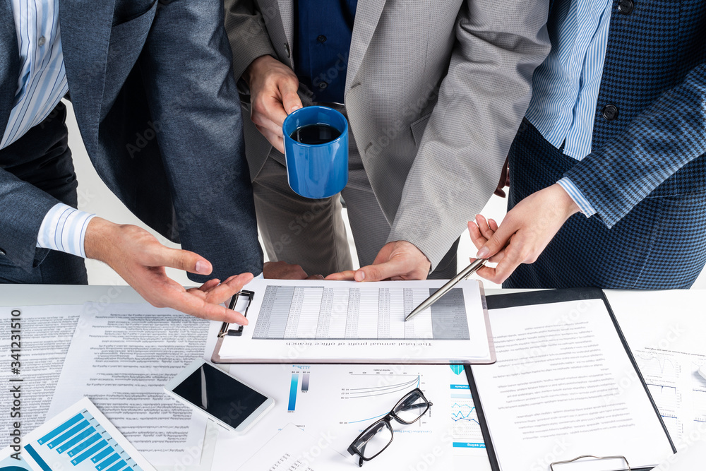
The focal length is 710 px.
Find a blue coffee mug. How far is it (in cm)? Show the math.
Position in the image: (316, 157)
Edges: (313, 106), (319, 198)
Size in pixels = sqrt((319 - 313)^2 + (198 - 106)^2) = 92 px
True size ≈ 10.8 cm
Distance from the camera = focal length * true size / size in pixels = 710 * 10.8 / 92 = 83.3 cm
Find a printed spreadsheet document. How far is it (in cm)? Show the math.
Position in the image: (361, 324)
Edges: (224, 337), (488, 324)
Size in pixels = sqrt((488 - 224)^2 + (337 - 324)^2) = 264 px
True size ≈ 29.5 cm
Distance from the camera = focal length * true size / size in pixels = 710 * 29.5 / 264 = 79.3 cm
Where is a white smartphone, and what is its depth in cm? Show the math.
Position in the image: (219, 396)
Edges: (174, 376), (263, 414)
Size in pixels = sqrt((263 - 174)^2 + (414 - 376)^2) = 97 px
True size ≈ 10.5 cm
Distance from the camera = focal length * true size / size in pixels = 710 * 10.5 / 97 = 76.9 cm
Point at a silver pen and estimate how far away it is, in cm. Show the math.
Position in the image: (447, 287)
Edges: (404, 320), (486, 258)
Size in pixels = sqrt((486 - 404)^2 + (320 - 258)^2) = 103 px
True size ≈ 11.8 cm
Distance from the camera = focal length * true size / size in pixels = 710 * 11.8 / 103 = 81.3 cm
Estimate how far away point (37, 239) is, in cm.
80.8
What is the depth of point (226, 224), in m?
0.967
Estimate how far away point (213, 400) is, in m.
0.766
